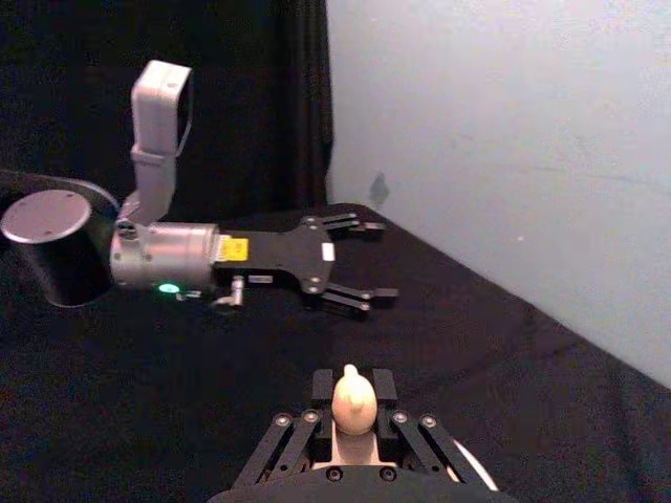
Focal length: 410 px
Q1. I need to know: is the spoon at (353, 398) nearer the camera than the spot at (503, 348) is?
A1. Yes.

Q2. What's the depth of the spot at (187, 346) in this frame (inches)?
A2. 17.3

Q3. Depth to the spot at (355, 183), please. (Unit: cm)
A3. 87.9

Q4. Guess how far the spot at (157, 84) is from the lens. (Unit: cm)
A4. 22.0

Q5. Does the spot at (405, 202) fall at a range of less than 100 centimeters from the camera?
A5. Yes.

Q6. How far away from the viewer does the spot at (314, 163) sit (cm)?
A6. 94.2

